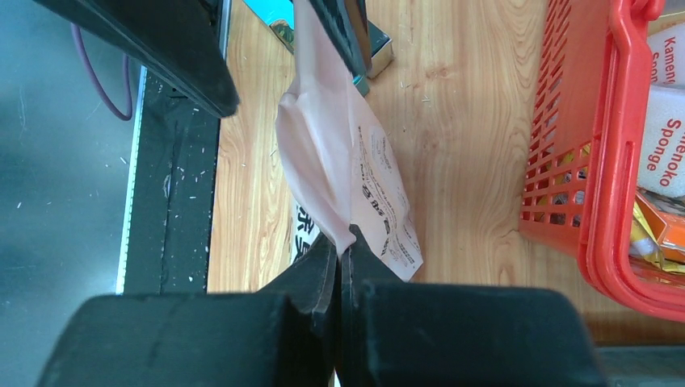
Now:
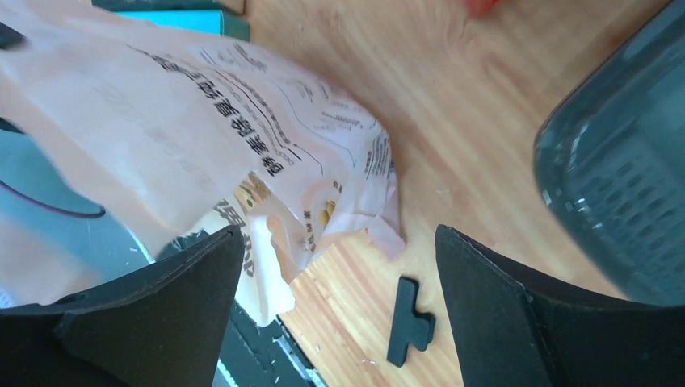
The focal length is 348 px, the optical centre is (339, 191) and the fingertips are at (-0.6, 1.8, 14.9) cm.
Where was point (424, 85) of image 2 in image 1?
[453, 243]
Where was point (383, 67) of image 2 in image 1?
[437, 207]
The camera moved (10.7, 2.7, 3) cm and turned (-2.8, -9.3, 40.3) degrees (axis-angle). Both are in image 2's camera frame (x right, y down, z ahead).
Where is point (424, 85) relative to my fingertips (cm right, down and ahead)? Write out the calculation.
Match in image 1: (453, 243)
Lens distortion: small
Corrected for the turn = (453, 243) rotated by (2.8, 9.3, -40.3) degrees = (516, 118)
Disparity in x = 516 - 424 = 92 px
Pixels from centre = 516 - 339 = 177 px
Depth = (focal length · move right - pixels from centre · move ahead) / disparity = (348 · 10.7 - 177 · 3) / 92 = (3723.6 - 531) / 92 = 3192.6 / 92 = 34.7 cm
Right of the camera ≈ 8.6 cm
Down from the camera ≈ -10.7 cm
Offset = (right, down, depth) - fingertips = (8.6, -10.7, 34.7) - (-0.6, 1.8, 14.9) = (9.2, -12.5, 19.8) cm
Between the fingers? no
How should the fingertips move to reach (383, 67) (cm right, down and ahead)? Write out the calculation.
Match in image 1: (437, 207)
Lens distortion: small
Corrected for the turn = (437, 207) rotated by (2.8, 9.3, -40.3) degrees = (477, 100)
Disparity in x = 477 - 383 = 94 px
Pixels from centre = 477 - 339 = 138 px
Depth = (focal length · move right - pixels from centre · move ahead) / disparity = (348 · 10.7 - 138 · 3) / 94 = (3723.6 - 414) / 94 = 3309.6 / 94 = 35.2 cm
Right of the camera ≈ 4.5 cm
Down from the camera ≈ -12.7 cm
Offset = (right, down, depth) - fingertips = (4.5, -12.7, 35.2) - (-0.6, 1.8, 14.9) = (5.1, -14.5, 20.3) cm
Between the fingers? no
